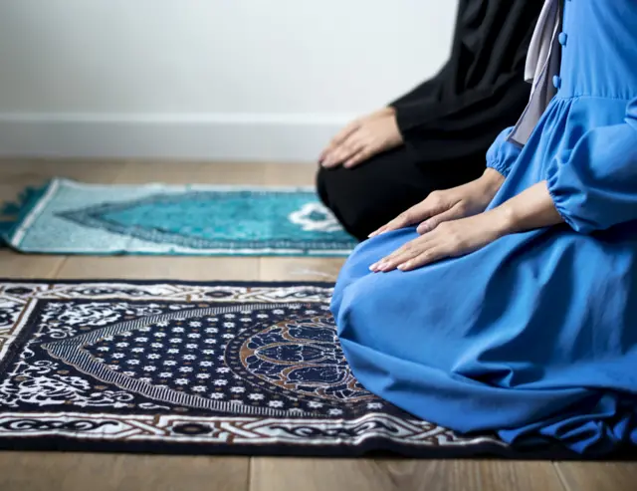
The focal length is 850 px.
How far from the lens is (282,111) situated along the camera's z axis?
2998mm

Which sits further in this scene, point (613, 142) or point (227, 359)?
point (227, 359)

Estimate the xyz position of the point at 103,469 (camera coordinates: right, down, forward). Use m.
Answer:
(-0.28, 0.29, 1.10)

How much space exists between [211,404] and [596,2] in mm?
801

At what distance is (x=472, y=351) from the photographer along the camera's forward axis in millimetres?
1204

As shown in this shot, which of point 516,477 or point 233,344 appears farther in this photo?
point 233,344

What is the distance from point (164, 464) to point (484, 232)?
0.56m

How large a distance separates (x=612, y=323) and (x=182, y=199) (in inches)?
60.4

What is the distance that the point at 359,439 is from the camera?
1.17 m

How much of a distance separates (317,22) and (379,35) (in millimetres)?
220

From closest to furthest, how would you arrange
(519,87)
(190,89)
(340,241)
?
(519,87) → (340,241) → (190,89)

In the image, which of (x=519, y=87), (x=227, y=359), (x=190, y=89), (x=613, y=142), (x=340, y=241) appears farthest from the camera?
(x=190, y=89)

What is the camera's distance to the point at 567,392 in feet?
3.81

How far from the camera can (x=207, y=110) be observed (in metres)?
2.98

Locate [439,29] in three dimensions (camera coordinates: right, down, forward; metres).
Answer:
(0.42, -0.75, 2.93)

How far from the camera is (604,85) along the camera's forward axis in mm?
1193

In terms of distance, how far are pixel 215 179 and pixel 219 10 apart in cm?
60

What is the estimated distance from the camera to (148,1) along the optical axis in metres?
2.84

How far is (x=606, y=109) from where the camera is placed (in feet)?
3.89

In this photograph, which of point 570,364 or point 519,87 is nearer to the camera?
point 570,364

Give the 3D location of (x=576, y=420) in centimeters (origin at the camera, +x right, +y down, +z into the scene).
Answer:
(36, 24, 118)

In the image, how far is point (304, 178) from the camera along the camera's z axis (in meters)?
2.79

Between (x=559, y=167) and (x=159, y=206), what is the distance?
147 cm
